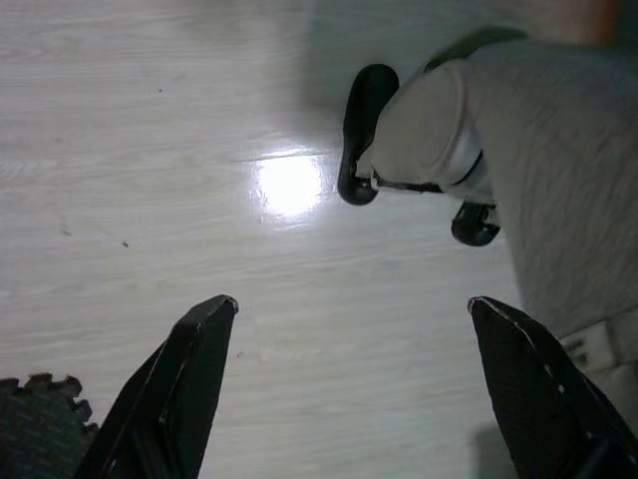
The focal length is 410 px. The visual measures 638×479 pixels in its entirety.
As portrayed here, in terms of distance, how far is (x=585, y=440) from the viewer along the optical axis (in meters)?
0.07

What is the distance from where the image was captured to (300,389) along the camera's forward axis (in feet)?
2.44

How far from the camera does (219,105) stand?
21.84 inches

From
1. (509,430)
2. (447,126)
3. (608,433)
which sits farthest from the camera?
(447,126)

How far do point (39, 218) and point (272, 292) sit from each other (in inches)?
14.16

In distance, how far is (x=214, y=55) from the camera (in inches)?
21.00

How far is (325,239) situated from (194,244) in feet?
0.66

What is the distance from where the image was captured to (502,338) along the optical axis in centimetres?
9.4

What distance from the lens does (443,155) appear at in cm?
22.1

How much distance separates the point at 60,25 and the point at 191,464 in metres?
0.61

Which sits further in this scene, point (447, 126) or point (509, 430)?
point (447, 126)

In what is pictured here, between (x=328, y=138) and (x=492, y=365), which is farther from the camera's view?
(x=328, y=138)

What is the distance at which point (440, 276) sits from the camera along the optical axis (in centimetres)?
67.8

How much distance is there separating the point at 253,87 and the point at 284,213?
18.3 cm

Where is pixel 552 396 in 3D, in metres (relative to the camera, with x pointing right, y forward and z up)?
(0.043, 0.074, -0.029)

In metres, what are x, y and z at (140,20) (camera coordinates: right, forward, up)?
(-0.229, 0.514, 0.278)

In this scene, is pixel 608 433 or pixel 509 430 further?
pixel 509 430

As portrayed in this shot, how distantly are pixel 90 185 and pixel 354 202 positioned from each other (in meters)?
0.38

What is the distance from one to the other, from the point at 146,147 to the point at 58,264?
9.23 inches

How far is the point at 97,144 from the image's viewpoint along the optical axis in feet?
1.84

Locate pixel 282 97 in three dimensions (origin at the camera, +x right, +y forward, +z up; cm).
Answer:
(-5.1, 55.8, 19.4)

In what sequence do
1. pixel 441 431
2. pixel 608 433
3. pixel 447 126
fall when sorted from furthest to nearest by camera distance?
pixel 441 431, pixel 447 126, pixel 608 433

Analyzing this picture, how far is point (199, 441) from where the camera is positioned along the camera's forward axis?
0.08 metres
